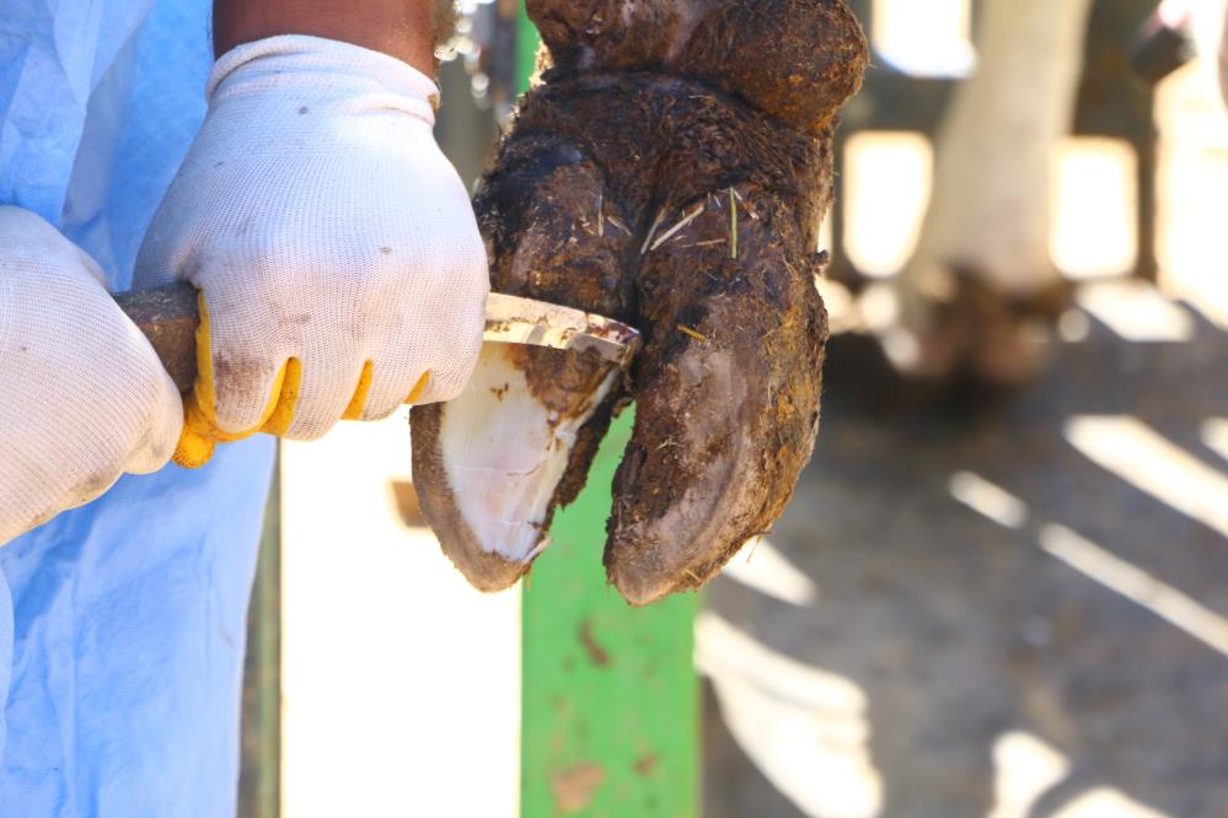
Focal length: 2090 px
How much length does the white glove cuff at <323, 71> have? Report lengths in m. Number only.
0.079
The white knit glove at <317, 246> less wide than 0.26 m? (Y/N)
Y
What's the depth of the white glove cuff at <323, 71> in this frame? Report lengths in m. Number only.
0.751
